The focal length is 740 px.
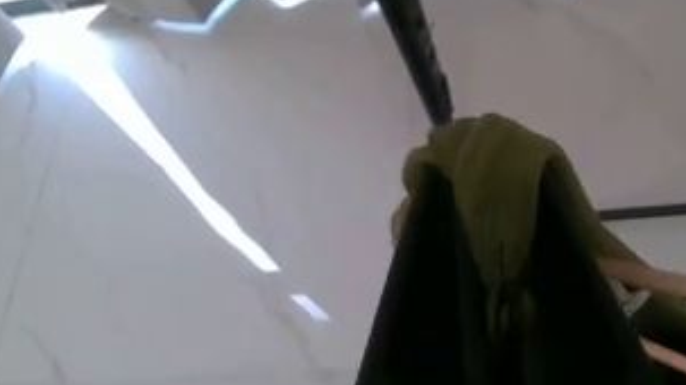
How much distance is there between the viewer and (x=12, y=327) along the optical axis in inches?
56.66

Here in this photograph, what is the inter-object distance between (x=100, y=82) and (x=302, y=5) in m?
0.470

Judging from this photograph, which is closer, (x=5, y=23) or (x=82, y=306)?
(x=82, y=306)

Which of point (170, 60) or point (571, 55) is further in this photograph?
point (170, 60)

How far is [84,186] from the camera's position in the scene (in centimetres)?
153.1

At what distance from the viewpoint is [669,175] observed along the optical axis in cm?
117.5

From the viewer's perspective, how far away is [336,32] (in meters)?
1.503

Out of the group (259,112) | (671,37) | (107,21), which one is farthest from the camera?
(107,21)

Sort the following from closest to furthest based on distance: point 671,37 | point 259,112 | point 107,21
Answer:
1. point 671,37
2. point 259,112
3. point 107,21

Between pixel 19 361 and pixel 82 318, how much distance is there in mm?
137

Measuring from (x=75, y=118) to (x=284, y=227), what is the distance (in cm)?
57.2

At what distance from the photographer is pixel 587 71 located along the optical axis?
1.306 meters

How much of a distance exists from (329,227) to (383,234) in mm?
114

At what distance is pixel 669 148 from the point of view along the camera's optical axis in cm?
119.6

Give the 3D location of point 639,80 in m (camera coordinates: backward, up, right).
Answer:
(-1.266, 0.201, 0.533)

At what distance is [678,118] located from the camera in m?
1.212

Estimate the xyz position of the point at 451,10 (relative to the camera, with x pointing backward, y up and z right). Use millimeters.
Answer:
(-1459, 367, 223)

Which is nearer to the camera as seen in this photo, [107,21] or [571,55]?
[571,55]

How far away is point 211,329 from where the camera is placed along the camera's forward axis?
1.307m

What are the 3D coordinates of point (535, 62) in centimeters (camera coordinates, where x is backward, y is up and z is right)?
(-135.0, 24.5, 36.5)

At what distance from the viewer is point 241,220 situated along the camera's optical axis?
138.4 centimetres

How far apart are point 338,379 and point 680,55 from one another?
2.695 feet

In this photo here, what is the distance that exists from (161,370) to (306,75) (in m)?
0.616
